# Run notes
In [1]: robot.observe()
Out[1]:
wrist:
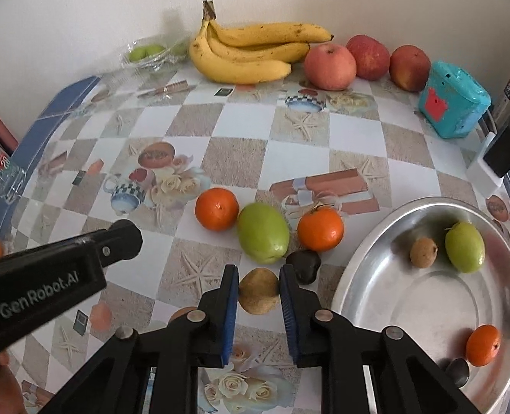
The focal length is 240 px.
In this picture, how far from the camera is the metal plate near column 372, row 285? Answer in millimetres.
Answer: Approx. 163mm.
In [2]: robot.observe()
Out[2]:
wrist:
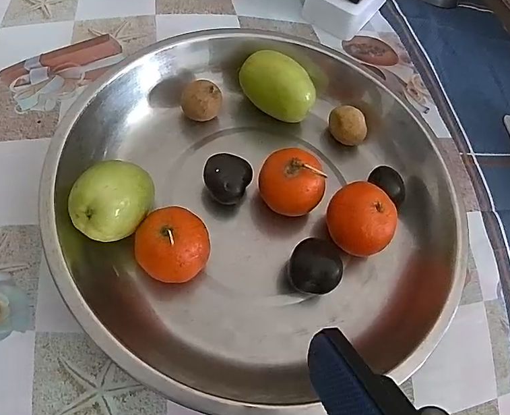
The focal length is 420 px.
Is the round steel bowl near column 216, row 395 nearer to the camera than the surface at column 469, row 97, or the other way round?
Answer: The round steel bowl near column 216, row 395.
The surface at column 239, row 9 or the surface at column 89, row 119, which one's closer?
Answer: The surface at column 89, row 119.
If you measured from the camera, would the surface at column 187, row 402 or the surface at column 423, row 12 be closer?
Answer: The surface at column 187, row 402.
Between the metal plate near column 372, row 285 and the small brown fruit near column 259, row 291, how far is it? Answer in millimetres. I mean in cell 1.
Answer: Approx. 106mm.
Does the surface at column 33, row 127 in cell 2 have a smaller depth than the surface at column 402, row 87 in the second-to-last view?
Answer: Yes.
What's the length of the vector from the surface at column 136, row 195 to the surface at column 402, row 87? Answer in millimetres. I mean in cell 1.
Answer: Approx. 404mm.
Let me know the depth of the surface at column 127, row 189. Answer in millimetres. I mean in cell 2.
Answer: Approx. 185mm.
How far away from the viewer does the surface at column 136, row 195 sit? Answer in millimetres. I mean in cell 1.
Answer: Approx. 235mm.
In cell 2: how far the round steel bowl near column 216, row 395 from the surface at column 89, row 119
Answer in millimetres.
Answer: Approx. 158mm.
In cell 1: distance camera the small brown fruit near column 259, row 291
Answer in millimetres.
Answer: Approx. 114mm.
